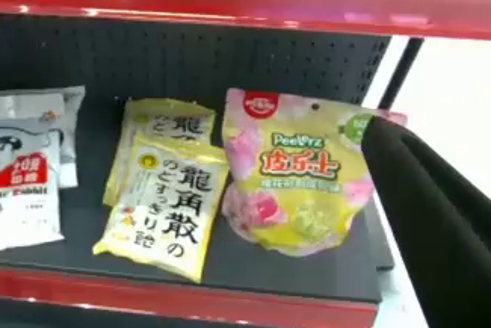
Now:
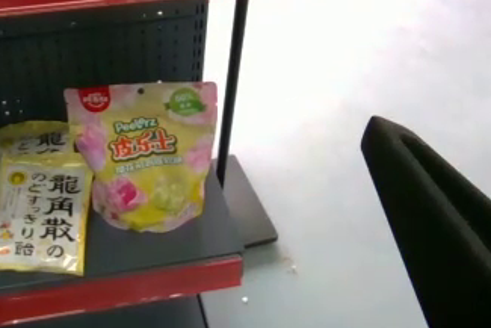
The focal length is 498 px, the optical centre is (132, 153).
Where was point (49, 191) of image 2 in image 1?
[178, 182]
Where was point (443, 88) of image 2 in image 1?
out of view
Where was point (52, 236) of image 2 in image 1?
[174, 233]
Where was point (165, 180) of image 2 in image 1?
[313, 205]
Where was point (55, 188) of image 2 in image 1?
[185, 180]
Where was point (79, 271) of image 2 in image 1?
[196, 276]
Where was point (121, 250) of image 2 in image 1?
[243, 264]
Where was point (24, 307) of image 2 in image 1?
[132, 298]
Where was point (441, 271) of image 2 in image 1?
on the gripper
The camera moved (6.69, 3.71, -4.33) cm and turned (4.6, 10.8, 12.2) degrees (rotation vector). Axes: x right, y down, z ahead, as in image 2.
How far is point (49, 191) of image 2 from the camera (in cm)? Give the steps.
Match in image 1: (178, 182)
Lens distortion: small
Corrected for the turn = (178, 182) rotated by (-4.6, -10.8, -12.2) degrees = (94, 222)
Shift in x = 94 − 49 = 45 px
Pixels from centre = 94 − 132 = -38 px
Depth = (focal length × move right − pixels from centre × move ahead) ÷ shift = (498 × 6.69 − (-38) × (-4.33)) ÷ 45 = (3331.62 − 164.54) ÷ 45 = 3167.08 ÷ 45 = 70.4 cm
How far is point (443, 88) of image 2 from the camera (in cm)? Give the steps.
Match in image 1: out of view, so can't triangulate
Estimated depth ≈ 166.9 cm
